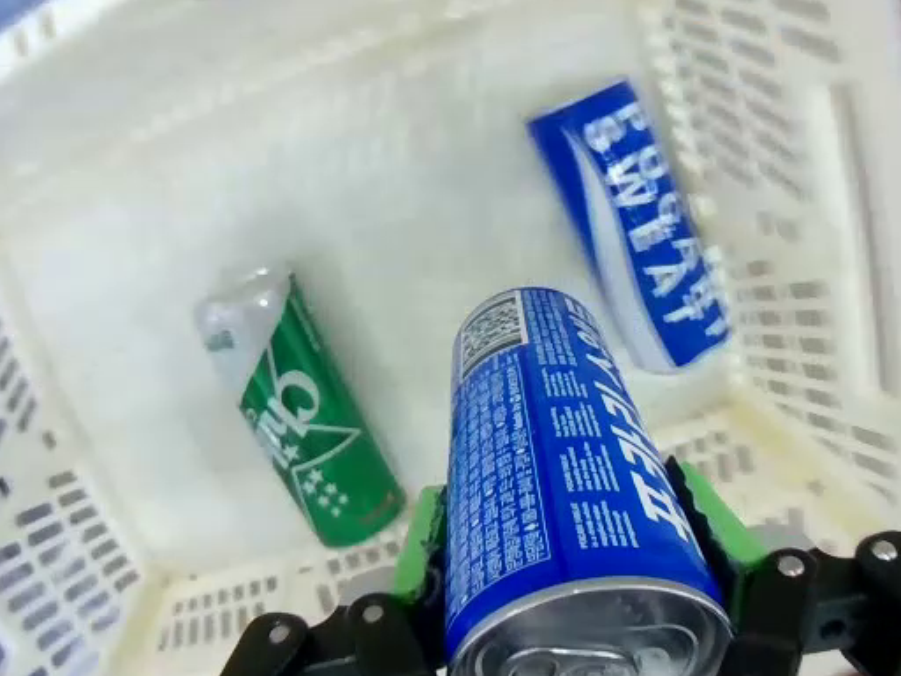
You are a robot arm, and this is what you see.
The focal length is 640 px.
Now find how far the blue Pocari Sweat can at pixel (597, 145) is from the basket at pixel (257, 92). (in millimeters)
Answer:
162
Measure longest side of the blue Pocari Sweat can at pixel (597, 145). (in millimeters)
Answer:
126
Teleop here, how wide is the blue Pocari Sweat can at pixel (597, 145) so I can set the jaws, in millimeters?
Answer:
48
